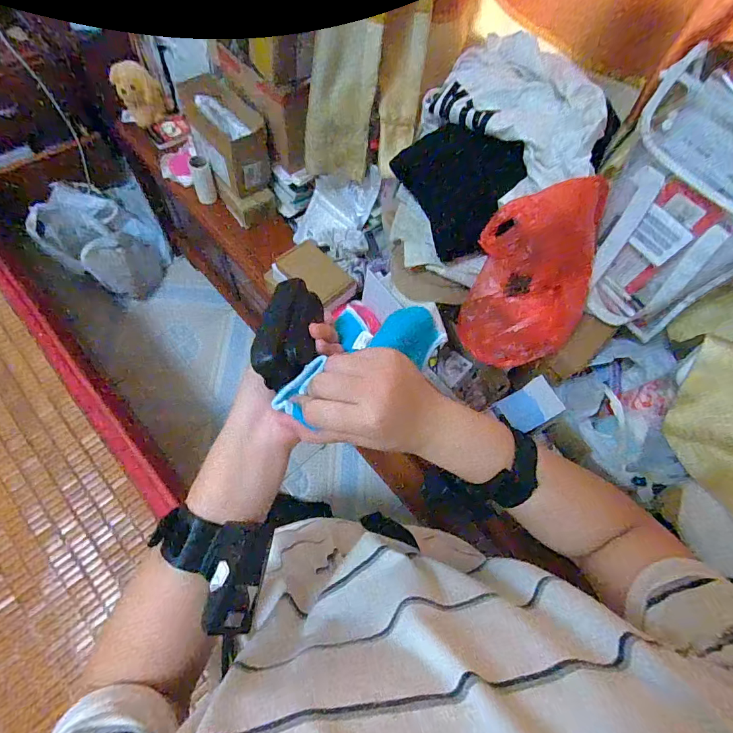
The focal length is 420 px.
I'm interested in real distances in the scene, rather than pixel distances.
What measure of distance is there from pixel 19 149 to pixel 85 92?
0.297 m

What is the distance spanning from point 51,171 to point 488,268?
1.661 metres

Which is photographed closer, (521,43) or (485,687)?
(485,687)

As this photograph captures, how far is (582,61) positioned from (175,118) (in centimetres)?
93.1

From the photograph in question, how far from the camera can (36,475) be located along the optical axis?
785mm

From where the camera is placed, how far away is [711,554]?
598mm

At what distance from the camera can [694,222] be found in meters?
0.576

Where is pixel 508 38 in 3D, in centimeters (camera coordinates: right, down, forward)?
(22.7, -52.3, 66.3)

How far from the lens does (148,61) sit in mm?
1009

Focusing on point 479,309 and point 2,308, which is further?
point 2,308

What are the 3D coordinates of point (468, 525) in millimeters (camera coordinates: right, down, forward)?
(94, 146, 383)

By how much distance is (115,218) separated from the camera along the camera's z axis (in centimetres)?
146.9

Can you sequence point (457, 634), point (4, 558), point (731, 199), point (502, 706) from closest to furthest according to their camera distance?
point (502, 706) → point (457, 634) → point (731, 199) → point (4, 558)

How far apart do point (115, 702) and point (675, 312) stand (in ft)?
2.692

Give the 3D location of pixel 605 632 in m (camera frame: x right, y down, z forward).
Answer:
(0.130, 0.145, 0.225)

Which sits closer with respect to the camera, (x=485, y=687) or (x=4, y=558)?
(x=485, y=687)

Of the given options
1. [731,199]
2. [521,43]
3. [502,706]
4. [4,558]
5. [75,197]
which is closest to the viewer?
[502,706]

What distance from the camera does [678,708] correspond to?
17.5 cm

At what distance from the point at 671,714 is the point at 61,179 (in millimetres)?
1994

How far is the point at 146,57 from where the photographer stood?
3.297 feet

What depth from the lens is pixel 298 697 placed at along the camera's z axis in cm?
21.6

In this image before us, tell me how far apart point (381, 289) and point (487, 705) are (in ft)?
2.241

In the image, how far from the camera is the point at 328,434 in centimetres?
28.3
